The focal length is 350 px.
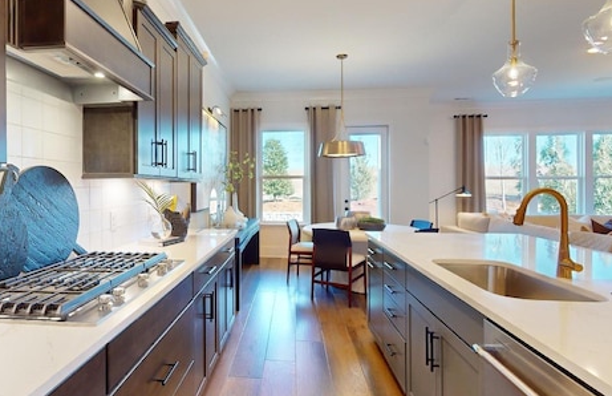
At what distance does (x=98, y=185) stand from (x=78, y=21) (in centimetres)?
108

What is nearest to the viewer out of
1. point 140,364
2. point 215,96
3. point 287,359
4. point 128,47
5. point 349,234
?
point 140,364

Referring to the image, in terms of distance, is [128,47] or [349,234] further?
[349,234]

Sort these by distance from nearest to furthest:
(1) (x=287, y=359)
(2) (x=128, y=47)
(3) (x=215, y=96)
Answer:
1. (2) (x=128, y=47)
2. (1) (x=287, y=359)
3. (3) (x=215, y=96)

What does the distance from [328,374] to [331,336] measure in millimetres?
568

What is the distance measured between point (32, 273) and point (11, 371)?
79cm

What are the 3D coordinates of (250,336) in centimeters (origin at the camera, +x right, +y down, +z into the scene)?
(-48, 115, 293)

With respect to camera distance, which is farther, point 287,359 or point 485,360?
point 287,359

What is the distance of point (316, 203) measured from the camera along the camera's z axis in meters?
5.87

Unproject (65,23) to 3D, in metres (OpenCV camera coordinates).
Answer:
(-0.75, -0.54, 1.00)

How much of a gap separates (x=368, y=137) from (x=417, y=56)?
1.93m

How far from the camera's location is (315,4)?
116 inches

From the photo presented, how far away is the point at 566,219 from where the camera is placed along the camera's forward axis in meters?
1.63

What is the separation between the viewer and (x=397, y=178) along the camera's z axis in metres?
6.05

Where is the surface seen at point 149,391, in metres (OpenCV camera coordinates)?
(-0.56, 0.69, 1.24)

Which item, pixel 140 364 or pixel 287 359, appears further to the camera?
pixel 287 359

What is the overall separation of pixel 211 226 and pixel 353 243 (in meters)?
1.72

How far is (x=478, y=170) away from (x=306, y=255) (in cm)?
403

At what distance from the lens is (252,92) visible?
19.0ft

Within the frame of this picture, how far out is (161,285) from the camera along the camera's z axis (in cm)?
137

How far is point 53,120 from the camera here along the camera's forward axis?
156cm

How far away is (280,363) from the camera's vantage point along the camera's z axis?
100 inches

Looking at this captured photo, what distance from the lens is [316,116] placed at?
19.1 ft
